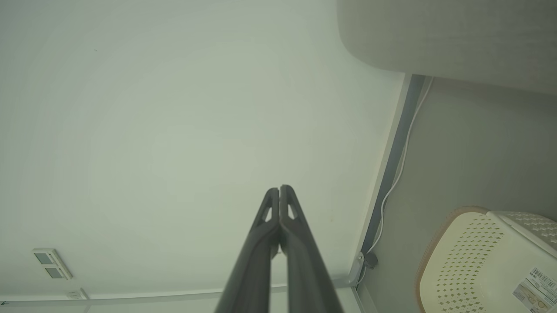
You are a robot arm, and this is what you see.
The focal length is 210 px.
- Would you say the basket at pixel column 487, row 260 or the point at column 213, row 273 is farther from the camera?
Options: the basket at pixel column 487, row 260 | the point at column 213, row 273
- the point at column 213, row 273
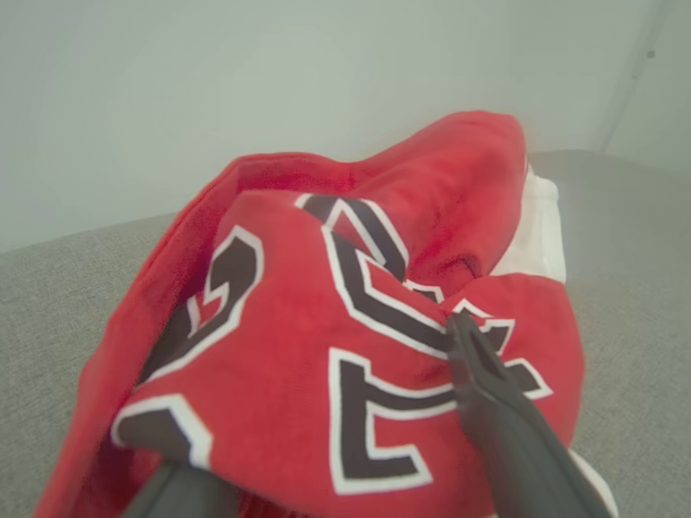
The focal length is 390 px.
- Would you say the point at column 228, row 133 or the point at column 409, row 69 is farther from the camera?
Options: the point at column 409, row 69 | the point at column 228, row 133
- the point at column 409, row 69
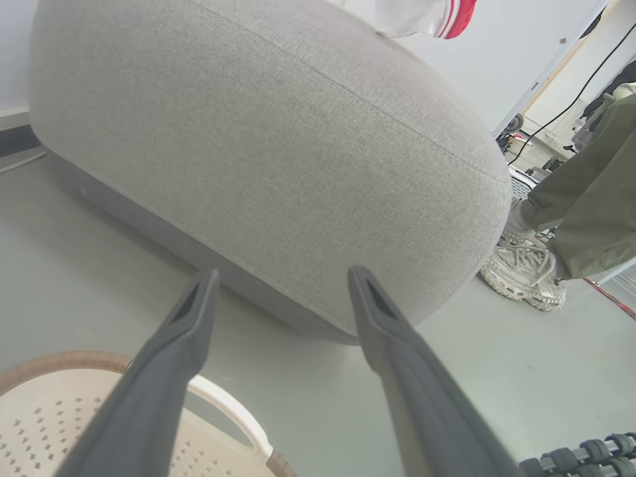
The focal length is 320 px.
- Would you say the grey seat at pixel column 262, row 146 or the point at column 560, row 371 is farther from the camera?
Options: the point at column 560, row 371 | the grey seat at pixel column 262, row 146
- the point at column 560, row 371
